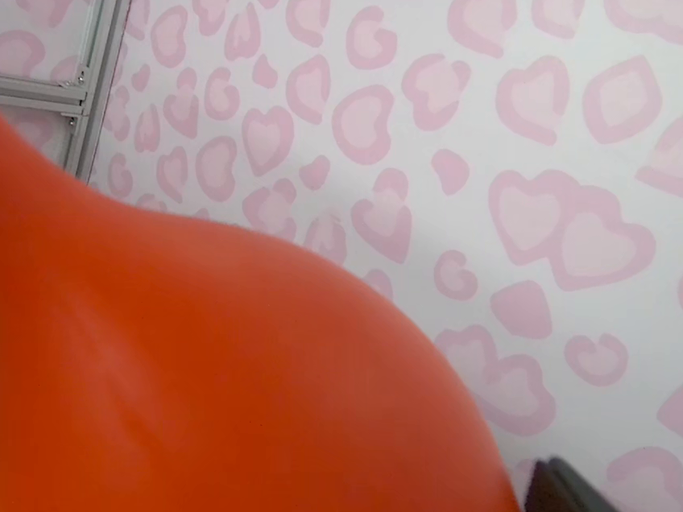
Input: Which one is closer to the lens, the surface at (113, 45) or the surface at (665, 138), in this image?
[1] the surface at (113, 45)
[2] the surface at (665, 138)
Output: 2
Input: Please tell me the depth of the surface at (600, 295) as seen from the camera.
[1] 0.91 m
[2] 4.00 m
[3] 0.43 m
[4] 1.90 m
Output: 3
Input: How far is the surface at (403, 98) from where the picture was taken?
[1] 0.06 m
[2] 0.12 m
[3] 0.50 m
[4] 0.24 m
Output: 3
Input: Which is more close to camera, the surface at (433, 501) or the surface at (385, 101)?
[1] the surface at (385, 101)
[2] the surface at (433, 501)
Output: 2
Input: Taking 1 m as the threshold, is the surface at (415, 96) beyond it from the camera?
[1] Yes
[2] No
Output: 2
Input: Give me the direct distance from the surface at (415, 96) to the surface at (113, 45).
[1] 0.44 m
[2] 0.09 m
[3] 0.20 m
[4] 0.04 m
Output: 1
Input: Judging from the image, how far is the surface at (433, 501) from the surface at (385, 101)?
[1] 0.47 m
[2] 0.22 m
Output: 1
